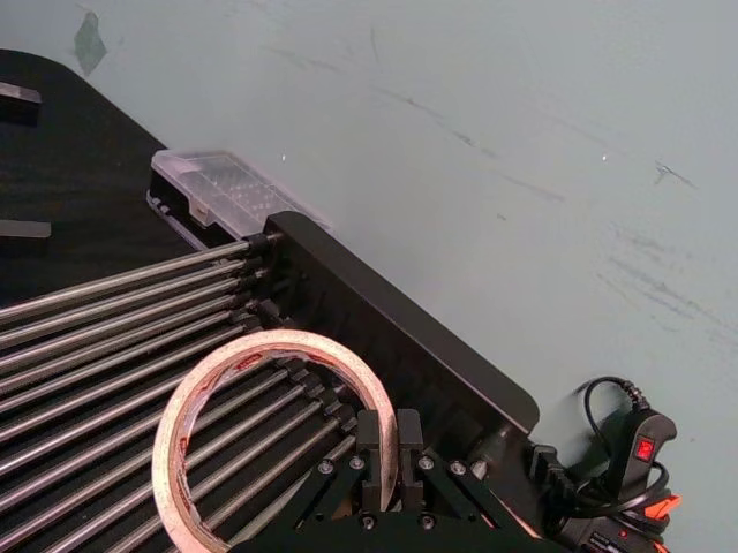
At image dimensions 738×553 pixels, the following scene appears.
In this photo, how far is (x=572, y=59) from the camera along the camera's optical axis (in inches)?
11.04

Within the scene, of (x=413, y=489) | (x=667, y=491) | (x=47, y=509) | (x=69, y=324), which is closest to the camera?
(x=413, y=489)

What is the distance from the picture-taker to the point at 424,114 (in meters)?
0.346

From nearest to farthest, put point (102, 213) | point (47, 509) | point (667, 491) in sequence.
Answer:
point (47, 509), point (667, 491), point (102, 213)

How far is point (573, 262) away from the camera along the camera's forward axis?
12.24 inches

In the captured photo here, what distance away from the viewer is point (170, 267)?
0.260 m

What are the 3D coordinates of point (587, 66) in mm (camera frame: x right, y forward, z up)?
(132, 277, 134)

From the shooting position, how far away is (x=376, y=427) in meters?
0.163

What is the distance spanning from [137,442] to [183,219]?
0.221 meters

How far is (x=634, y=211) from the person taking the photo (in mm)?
281

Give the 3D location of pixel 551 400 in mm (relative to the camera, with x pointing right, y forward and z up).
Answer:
(139, 349, -90)

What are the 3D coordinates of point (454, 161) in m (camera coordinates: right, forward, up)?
(0.062, 0.342, 0.092)

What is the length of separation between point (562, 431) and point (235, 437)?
245 millimetres

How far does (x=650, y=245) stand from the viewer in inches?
11.06

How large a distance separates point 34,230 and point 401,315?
193mm

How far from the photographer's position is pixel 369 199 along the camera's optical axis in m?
0.397

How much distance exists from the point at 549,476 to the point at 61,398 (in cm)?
31.1

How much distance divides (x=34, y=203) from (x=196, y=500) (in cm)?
30.3

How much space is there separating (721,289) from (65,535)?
36.4 centimetres

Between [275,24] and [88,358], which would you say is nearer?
[88,358]

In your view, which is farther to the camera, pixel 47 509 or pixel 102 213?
pixel 102 213

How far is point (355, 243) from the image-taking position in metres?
0.420

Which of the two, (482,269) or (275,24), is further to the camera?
(275,24)
